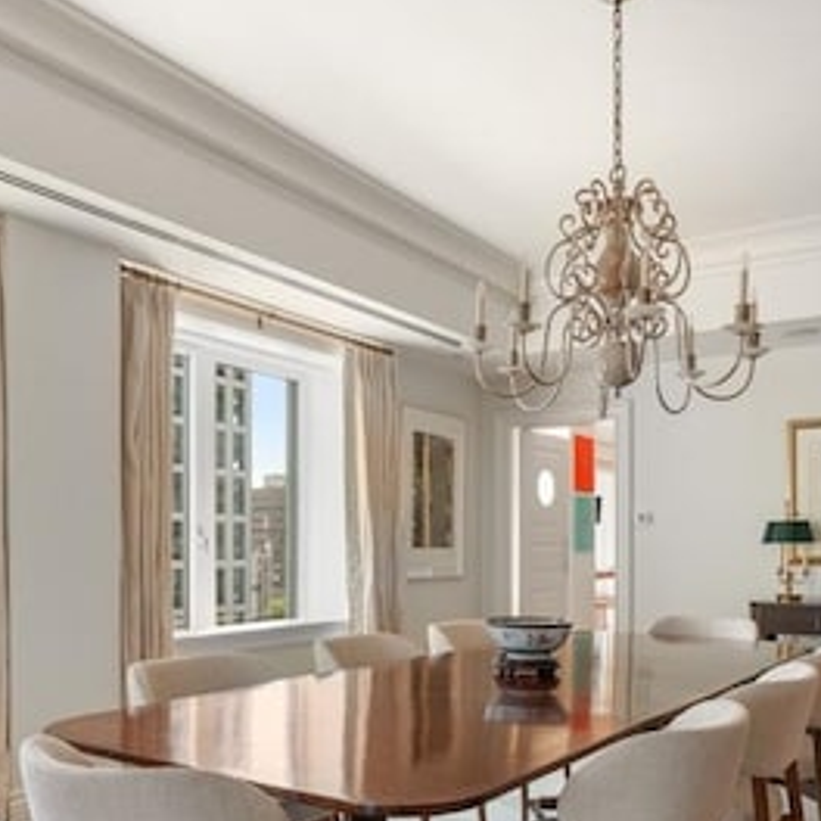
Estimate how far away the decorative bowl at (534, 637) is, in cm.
275.8
